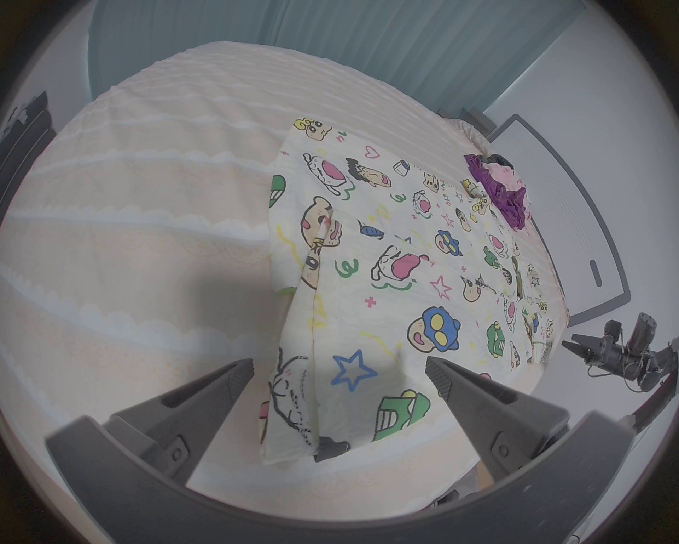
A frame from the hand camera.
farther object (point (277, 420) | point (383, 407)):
point (383, 407)
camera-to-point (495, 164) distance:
56cm
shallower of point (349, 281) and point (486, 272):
point (349, 281)
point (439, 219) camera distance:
24cm
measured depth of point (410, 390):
11cm
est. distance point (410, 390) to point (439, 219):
22cm
